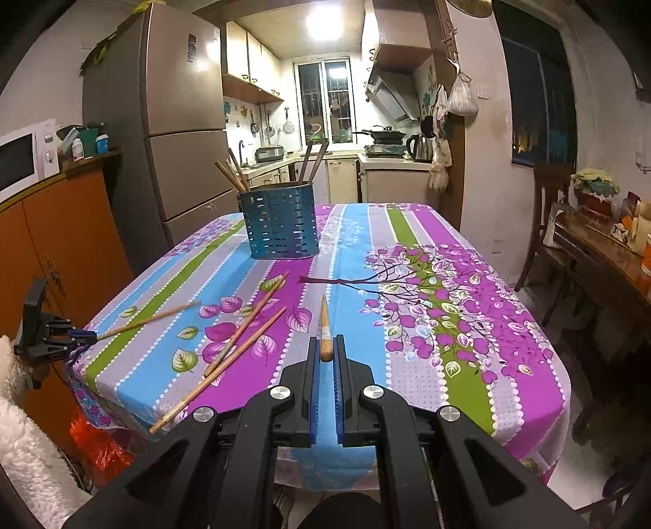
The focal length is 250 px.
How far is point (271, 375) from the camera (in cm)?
24.6
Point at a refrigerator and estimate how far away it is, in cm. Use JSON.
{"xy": [175, 122], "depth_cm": 74.8}
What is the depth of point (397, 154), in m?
1.922
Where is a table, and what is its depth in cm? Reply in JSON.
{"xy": [468, 366], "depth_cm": 22.0}
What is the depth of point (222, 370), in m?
0.250
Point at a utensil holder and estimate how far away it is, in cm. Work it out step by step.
Position in the image: (280, 223)
Endpoints: (245, 225), (316, 218)
Size in the image = √((316 − 245)² + (225 − 218)²) = 71 px
Real size ≈ 14.0 cm
Distance from the camera = focal length × real size / size in the image = 250 × 14.0 / 71 = 49.3 cm
